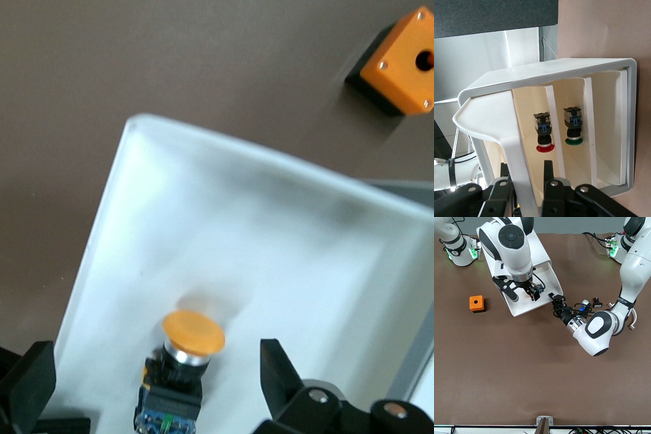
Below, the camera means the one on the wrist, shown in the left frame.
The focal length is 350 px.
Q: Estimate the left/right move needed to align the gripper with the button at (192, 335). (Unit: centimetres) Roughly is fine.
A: 2 centimetres right to line up with the button at (192, 335).
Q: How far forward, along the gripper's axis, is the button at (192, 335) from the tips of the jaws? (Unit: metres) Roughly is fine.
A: About 0.03 metres.
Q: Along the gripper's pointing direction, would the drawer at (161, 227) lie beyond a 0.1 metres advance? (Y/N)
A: N
